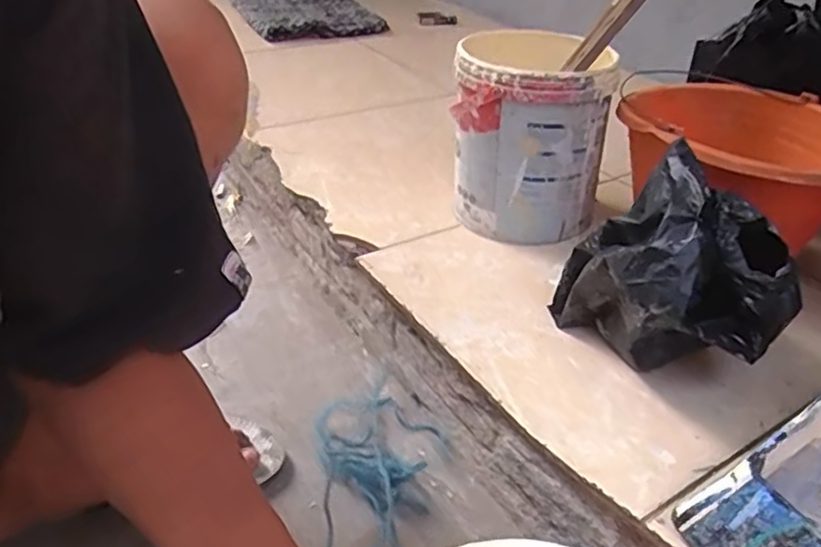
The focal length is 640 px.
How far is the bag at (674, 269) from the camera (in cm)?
53.1
